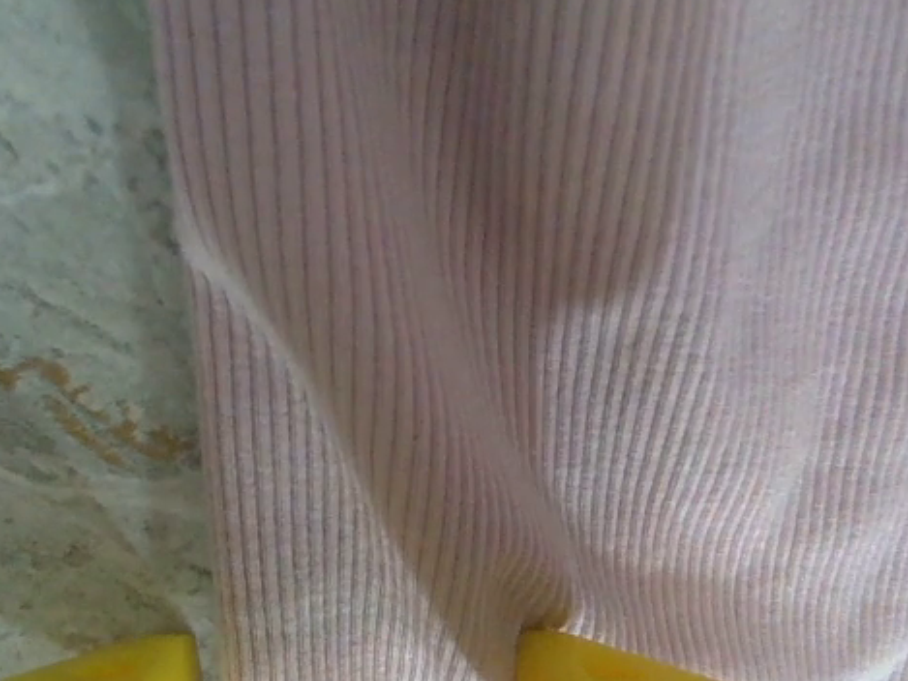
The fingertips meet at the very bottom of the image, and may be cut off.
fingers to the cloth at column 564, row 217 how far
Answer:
59 mm
